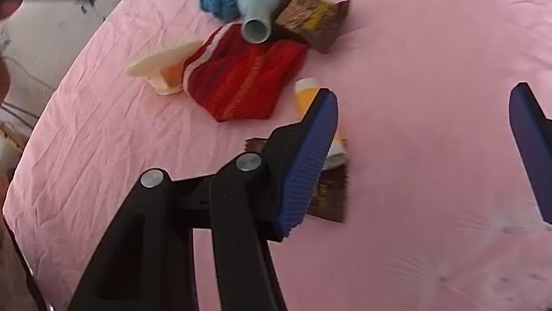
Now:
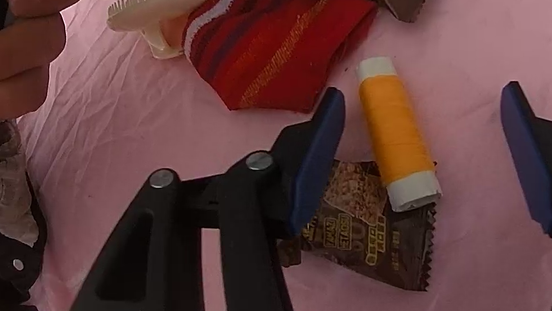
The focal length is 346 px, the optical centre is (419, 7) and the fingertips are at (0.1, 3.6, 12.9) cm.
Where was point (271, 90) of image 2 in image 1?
[243, 106]
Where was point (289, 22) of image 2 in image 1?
[251, 62]
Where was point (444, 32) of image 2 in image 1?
[353, 60]
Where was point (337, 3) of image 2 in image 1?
[281, 47]
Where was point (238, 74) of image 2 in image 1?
[220, 98]
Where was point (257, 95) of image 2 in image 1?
[234, 110]
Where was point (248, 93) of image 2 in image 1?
[228, 109]
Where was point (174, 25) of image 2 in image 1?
[173, 71]
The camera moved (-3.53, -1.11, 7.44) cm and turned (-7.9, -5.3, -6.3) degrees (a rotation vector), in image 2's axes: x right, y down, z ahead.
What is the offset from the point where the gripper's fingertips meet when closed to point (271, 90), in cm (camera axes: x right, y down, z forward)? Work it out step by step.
Same point in image 1: (243, 106)
Lens distortion: too large to triangulate
Depth by eye ≈ 12.6 cm
Right of the camera ≈ -5.9 cm
Down from the camera ≈ 3.3 cm
From the fingertips = (right, down, depth) - fingertips = (-5.9, 3.3, 12.6) - (0.1, 3.6, 12.9) = (-6.0, -0.3, -0.3) cm
Between the fingers? no
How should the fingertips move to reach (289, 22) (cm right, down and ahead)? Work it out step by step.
Same point in image 1: (251, 62)
Lens distortion: too large to triangulate
Depth by eye ≈ 13.9 cm
Right of the camera ≈ -5.5 cm
Down from the camera ≈ 0.6 cm
From the fingertips = (right, down, depth) - fingertips = (-5.5, 0.6, 13.9) - (0.1, 3.6, 12.9) = (-5.6, -3.0, 1.0) cm
Between the fingers? no
